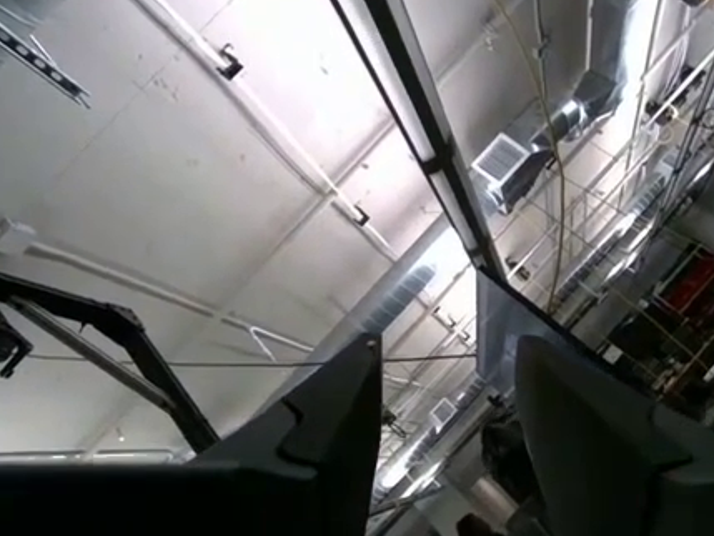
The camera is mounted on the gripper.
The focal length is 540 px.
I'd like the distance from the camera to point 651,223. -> 5.04m.
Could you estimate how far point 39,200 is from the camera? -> 2.17m.
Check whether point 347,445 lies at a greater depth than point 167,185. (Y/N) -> N.
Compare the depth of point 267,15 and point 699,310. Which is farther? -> Point 699,310.
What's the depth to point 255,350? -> 3.65m.
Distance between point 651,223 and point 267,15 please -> 4.31m.
